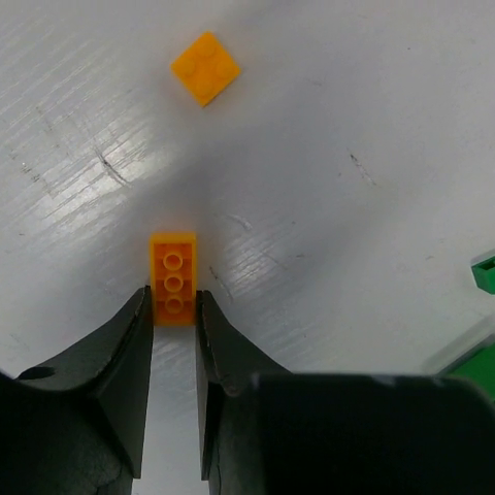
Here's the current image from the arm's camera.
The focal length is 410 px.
Suppose you trimmed away the right half of the picture. Would most of the small orange lego at [172, 276] remain?
Answer:
Yes
Because of the small orange lego at [172, 276], which side of the frame is the safe lane, left or right?
Answer:
Right
